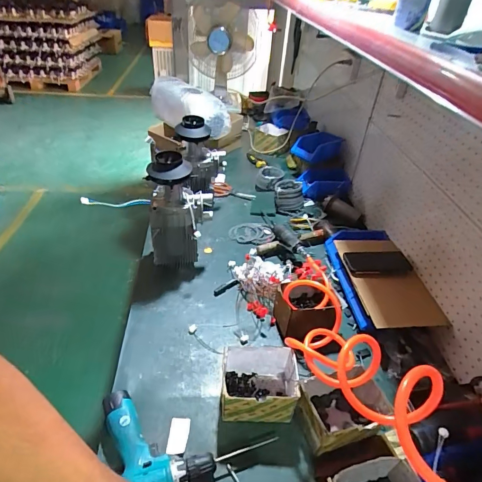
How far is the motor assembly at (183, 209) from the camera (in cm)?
96.2
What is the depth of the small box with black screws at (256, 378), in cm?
72.4
